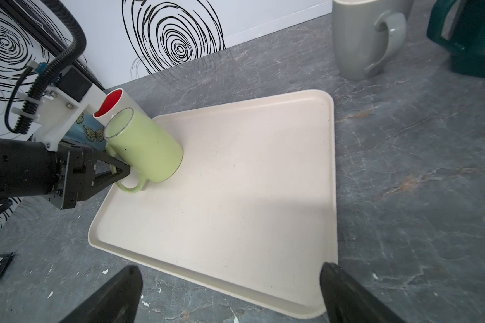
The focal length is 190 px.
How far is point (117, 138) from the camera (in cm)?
26.9
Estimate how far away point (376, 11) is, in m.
0.195
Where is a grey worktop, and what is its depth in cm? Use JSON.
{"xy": [402, 173], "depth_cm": 19.3}
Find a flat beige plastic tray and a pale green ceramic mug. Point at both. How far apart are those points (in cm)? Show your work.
Flat beige plastic tray: pixel (229, 188), depth: about 26.7 cm
Pale green ceramic mug: pixel (147, 145), depth: about 28.9 cm
Gap in the image plane: about 14.0 cm
Depth gap = 28.9 - 26.7 = 2.2 cm
Total distance = sqrt(gap in the image plane^2 + depth gap^2) = sqrt(14.0^2 + 2.2^2) = 14.2 cm
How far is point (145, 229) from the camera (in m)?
0.293
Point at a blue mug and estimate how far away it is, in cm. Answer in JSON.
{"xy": [90, 133], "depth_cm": 43.9}
